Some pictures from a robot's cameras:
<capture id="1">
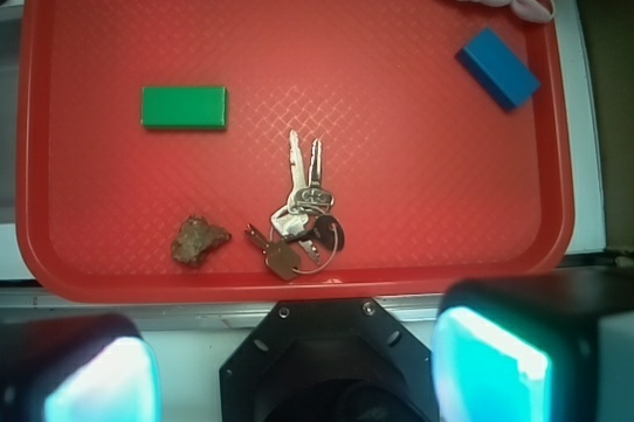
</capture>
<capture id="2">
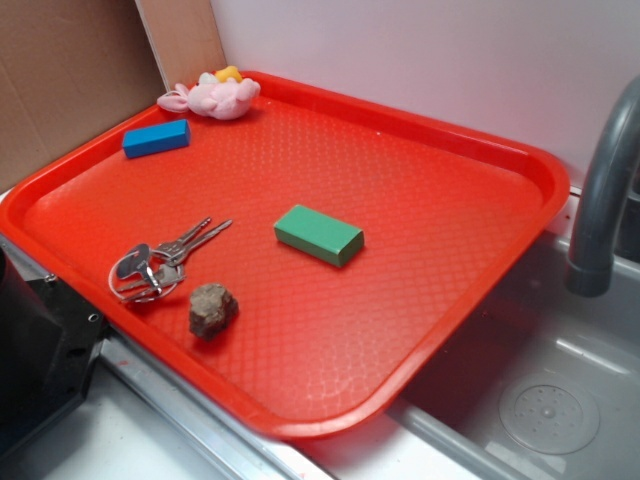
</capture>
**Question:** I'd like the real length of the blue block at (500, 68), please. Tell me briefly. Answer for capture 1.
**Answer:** It comes to about 63 mm.

